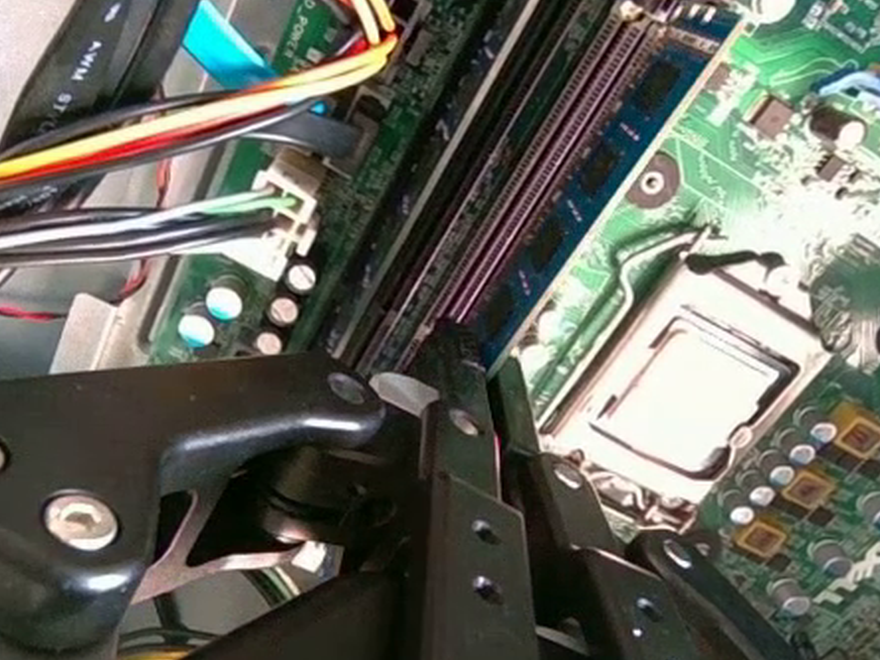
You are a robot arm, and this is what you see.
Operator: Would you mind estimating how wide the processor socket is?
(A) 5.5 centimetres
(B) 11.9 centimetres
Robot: (A) 5.5 centimetres
